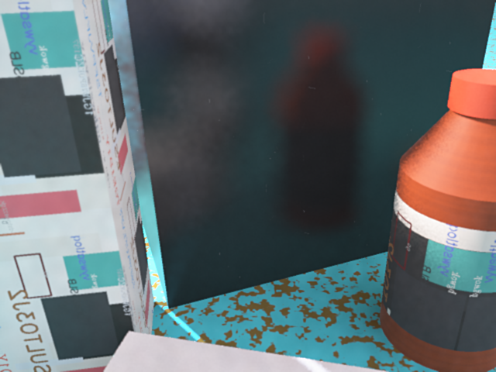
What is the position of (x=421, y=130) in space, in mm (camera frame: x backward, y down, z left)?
(-266, -33, -104)

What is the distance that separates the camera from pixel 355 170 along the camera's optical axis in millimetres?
261

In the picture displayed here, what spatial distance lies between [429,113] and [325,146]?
7.0 centimetres

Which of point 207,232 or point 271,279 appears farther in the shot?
point 271,279

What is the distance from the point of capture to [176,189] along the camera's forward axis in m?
0.226

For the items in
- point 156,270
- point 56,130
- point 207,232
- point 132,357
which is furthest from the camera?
point 156,270

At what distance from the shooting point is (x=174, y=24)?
19.3 cm

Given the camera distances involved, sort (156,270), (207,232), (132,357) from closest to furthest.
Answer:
(132,357) < (207,232) < (156,270)

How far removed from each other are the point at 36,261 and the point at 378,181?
0.193 metres

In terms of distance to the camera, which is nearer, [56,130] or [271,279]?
[56,130]

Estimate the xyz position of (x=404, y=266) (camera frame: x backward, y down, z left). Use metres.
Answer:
(-0.204, 0.037, -0.072)

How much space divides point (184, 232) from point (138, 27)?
0.105 meters

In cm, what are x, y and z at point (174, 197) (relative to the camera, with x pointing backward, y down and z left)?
(-22.7, 0.6, 3.7)

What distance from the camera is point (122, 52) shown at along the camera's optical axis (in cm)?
24.3

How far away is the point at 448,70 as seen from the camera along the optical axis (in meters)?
0.255

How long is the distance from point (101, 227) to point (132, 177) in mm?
60

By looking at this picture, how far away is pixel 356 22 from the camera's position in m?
0.223

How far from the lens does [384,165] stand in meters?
0.267

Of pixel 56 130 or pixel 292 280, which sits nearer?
pixel 56 130

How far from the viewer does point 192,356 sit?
0.168 meters

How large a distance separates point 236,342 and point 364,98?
0.482ft

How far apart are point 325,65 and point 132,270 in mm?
137

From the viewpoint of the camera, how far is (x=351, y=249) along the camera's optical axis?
286mm
